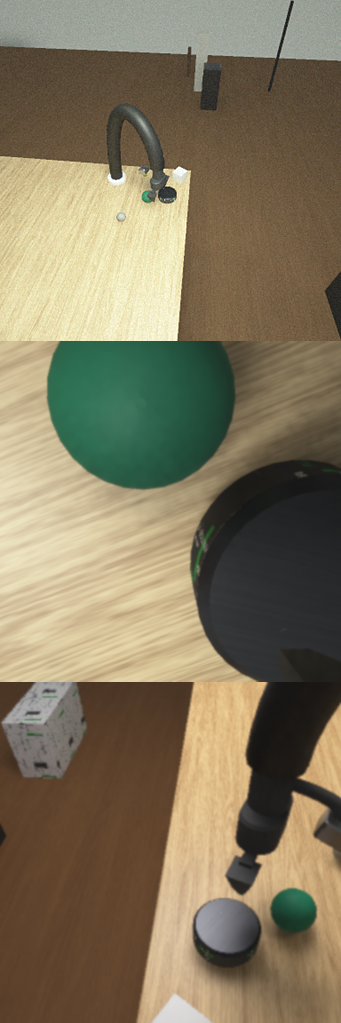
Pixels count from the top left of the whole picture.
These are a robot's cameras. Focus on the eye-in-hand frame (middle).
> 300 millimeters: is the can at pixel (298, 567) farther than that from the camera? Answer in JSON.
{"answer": false}
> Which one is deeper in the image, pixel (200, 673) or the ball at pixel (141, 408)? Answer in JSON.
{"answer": "pixel (200, 673)"}
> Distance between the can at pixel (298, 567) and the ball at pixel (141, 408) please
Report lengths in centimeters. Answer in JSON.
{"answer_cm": 8}
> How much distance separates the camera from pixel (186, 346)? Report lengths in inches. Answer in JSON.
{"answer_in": 4}
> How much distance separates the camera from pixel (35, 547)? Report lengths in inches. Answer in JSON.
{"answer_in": 7}
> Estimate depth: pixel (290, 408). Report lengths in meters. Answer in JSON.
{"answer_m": 0.17}
